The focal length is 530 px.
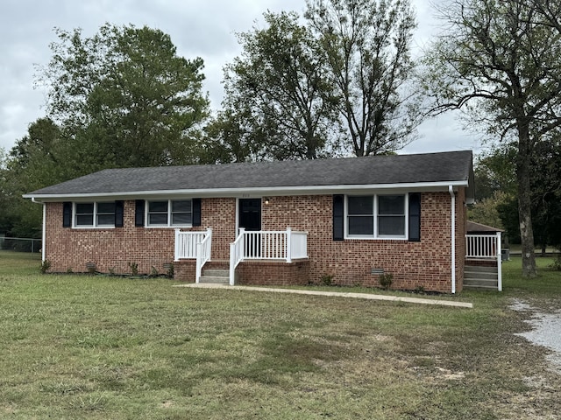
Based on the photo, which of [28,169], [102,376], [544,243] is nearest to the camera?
[102,376]

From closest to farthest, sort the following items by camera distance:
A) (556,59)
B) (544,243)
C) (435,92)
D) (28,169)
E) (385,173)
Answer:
(385,173) < (556,59) < (435,92) < (544,243) < (28,169)

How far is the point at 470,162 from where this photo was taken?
51.1 feet

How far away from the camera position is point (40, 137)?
44719 mm

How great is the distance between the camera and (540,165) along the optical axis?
2192cm

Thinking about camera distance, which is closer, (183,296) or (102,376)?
(102,376)

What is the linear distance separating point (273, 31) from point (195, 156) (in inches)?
387

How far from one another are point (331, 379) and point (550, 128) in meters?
16.2

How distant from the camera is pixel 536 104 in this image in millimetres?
19719

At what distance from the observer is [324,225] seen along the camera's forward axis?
1498 centimetres

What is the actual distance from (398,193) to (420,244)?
1456mm

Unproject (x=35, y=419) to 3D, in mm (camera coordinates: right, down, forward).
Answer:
(-1871, 1603, 4078)

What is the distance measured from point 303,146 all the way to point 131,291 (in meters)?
24.2

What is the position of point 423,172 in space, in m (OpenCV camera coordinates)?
(3.81, -0.99, 14.19)

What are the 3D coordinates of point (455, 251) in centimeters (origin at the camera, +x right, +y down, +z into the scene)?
(449, 107, 1370)

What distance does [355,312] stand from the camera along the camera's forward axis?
9.70m

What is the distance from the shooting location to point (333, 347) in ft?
22.3

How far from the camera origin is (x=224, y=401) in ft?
15.3

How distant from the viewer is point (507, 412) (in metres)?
4.56

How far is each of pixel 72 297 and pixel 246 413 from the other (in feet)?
25.1

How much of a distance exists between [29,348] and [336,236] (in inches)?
382

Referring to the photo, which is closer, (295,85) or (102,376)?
(102,376)
